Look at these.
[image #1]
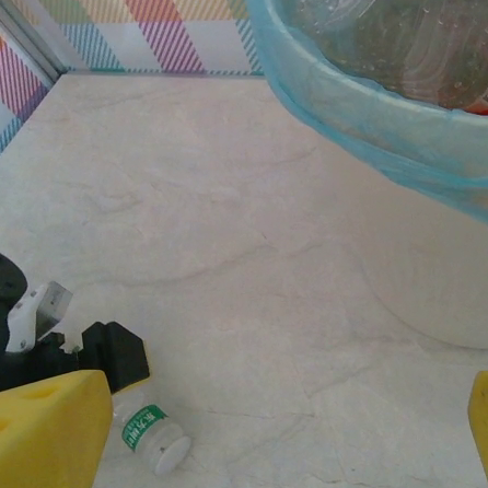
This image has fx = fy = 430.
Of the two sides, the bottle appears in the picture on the left.
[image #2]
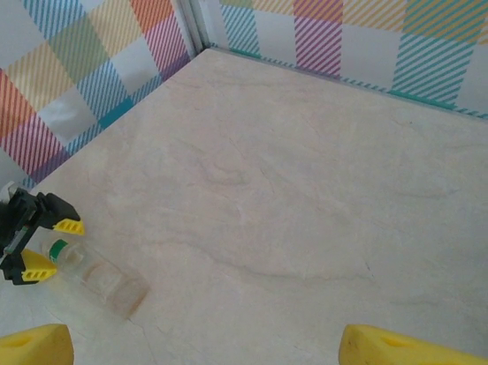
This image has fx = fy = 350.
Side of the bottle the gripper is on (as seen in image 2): right
